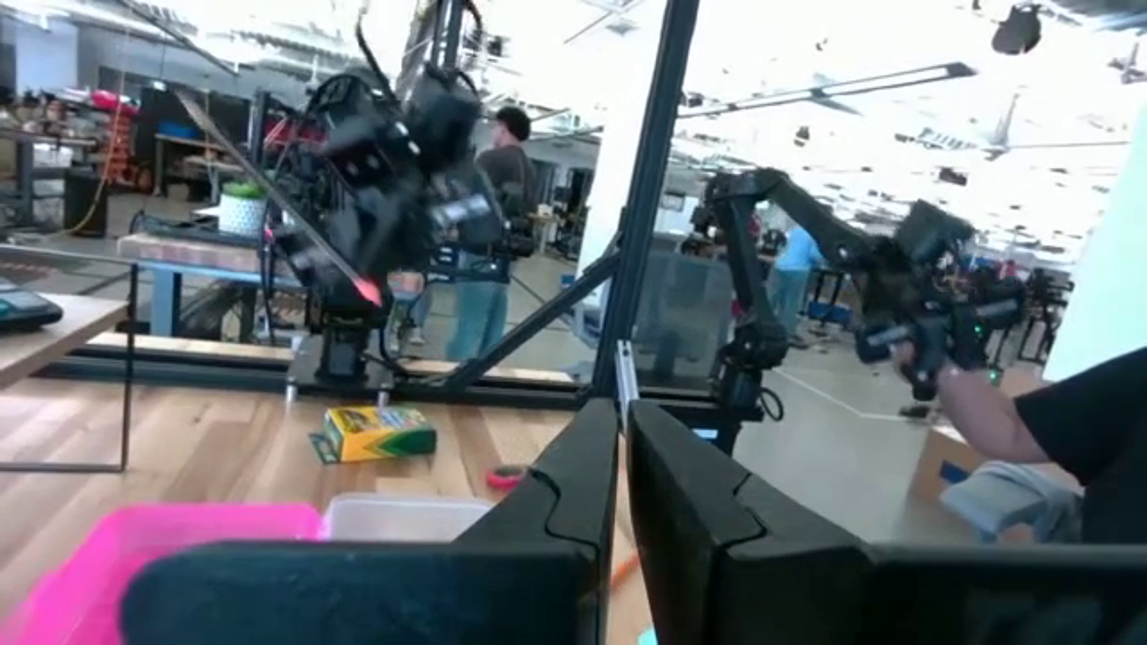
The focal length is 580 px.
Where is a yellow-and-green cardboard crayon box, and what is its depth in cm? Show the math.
Location: (368, 432)
Endpoints: (321, 434), (436, 434)
Size in the image = 436 - 321 = 115 px
True size ≈ 11.4 cm
Distance = focal length · true size / size in the image = 580 · 11.4 / 115 = 57.5 cm
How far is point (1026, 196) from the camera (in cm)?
404.2
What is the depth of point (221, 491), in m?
0.47
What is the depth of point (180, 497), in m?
0.45
